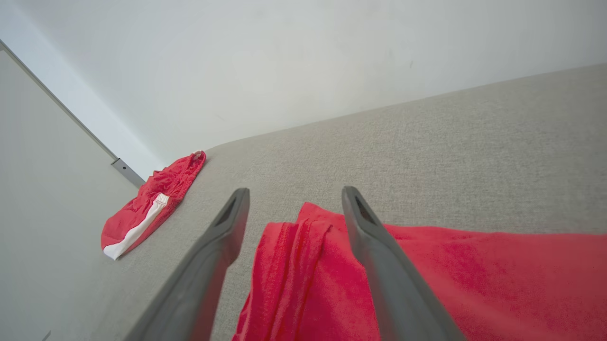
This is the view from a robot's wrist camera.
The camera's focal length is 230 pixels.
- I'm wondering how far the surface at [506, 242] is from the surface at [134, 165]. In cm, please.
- I get 128.1 centimetres.
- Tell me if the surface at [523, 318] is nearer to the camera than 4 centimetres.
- no
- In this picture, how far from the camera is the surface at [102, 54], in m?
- Close to 0.748 metres.
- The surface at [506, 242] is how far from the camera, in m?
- Maybe 0.128 metres.
